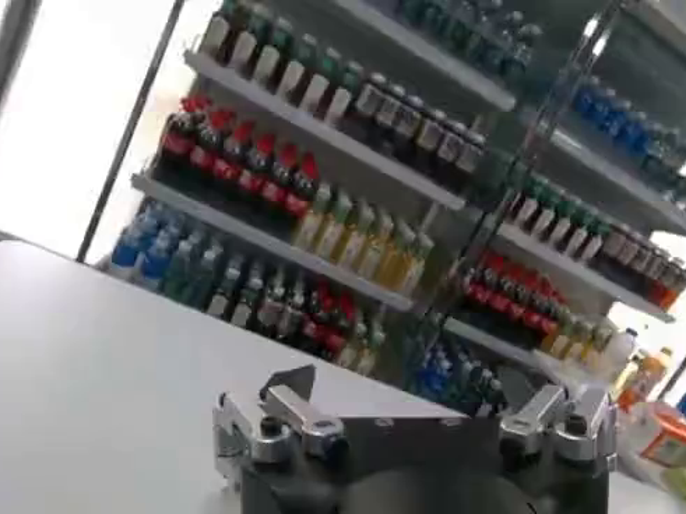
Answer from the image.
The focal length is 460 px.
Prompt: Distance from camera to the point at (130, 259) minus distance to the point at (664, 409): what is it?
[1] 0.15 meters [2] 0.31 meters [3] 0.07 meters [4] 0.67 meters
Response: 2

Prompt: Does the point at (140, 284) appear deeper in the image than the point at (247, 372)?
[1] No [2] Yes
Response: 2

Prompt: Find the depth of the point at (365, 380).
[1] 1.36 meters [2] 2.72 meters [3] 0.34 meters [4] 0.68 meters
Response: 4

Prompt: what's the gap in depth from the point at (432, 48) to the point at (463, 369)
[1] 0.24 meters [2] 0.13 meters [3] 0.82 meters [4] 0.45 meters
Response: 1

